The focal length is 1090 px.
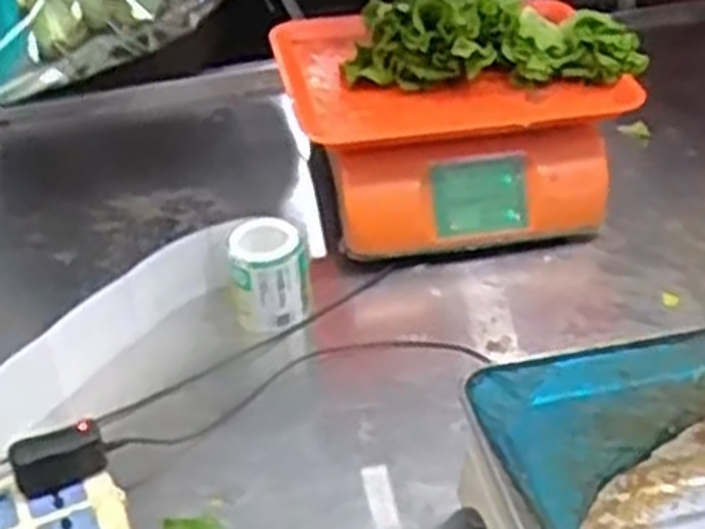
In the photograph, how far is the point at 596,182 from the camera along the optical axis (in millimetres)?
953

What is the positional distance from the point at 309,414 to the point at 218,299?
0.167 m

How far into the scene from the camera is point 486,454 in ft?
1.979

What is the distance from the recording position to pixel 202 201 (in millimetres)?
1003

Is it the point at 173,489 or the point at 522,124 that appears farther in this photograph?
the point at 522,124

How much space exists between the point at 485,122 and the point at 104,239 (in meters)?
0.348

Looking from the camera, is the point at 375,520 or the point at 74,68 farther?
the point at 74,68

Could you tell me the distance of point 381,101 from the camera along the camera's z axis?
92.3 centimetres

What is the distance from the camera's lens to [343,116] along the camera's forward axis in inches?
35.98

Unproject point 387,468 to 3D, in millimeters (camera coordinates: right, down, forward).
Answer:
(24, 136, 730)

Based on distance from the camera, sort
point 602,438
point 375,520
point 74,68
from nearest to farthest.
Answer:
point 602,438, point 375,520, point 74,68

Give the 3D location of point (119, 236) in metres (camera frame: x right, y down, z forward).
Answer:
(-0.203, -0.024, 0.975)

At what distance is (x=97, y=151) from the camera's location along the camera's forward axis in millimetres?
1130

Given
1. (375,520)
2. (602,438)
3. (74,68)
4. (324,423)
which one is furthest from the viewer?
(74,68)

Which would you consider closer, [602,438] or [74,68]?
[602,438]

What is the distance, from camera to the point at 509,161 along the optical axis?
90.7cm

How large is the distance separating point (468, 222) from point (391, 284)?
84mm

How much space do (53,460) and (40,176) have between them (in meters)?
0.427

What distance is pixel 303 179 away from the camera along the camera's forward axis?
101.2cm

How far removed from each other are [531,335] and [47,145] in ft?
1.787

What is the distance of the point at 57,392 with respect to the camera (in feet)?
2.609

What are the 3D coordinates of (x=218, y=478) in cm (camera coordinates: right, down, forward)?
(-8.9, 14.3, 73.7)

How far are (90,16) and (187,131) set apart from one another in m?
0.256
